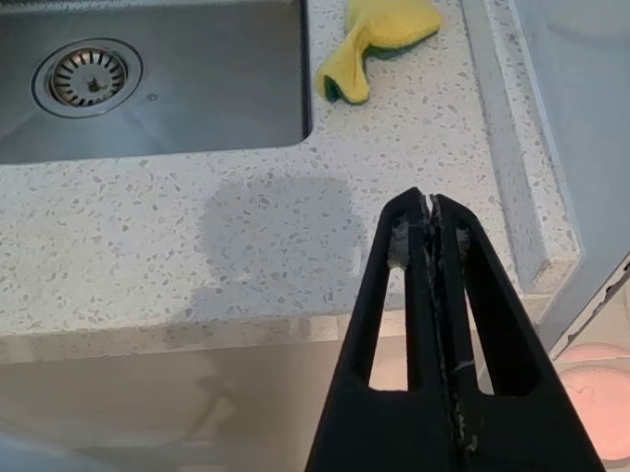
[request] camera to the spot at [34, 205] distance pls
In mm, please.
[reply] 332mm.
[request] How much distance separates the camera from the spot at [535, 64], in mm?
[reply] Estimated at 305mm.
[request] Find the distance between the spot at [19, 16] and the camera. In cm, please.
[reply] Looks like 71.3cm.
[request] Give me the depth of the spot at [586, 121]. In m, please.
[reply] 0.248m.
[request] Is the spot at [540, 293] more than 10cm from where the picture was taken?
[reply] Yep
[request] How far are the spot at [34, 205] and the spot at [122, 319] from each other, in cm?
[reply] approx 8.5cm
